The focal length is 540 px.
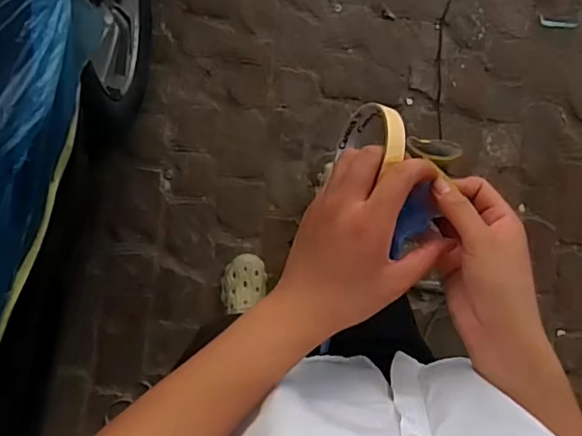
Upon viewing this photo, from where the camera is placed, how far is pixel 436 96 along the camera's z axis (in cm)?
141.6

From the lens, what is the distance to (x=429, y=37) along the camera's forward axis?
140.2 cm

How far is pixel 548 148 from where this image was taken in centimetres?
146.3

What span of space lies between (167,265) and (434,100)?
2.697 feet

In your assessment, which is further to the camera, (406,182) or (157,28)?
(157,28)

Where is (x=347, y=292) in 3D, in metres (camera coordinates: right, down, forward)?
(0.039, 0.049, 0.360)

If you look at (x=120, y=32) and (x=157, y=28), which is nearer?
(x=120, y=32)

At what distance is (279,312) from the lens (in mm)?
379

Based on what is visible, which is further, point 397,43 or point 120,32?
point 397,43

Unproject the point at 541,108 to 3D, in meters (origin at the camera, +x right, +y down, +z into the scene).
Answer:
(0.698, -0.306, 1.425)

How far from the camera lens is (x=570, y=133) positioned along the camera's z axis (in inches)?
57.73

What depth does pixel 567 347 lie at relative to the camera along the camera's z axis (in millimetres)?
1513

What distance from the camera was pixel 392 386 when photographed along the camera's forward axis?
41.5 centimetres

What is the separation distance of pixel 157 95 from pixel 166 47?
0.118 m

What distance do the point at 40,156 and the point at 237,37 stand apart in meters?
0.790

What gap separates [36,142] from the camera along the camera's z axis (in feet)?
2.298

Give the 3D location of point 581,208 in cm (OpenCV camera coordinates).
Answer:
(85.6, -2.7, 151.3)

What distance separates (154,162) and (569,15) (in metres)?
1.196

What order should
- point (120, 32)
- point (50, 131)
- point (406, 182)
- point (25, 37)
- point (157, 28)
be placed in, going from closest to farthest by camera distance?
1. point (406, 182)
2. point (25, 37)
3. point (50, 131)
4. point (120, 32)
5. point (157, 28)

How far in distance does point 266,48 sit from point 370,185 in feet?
3.643

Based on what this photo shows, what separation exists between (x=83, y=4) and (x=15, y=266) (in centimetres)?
36.2

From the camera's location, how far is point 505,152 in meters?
1.437

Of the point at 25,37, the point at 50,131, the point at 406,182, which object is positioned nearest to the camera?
the point at 406,182
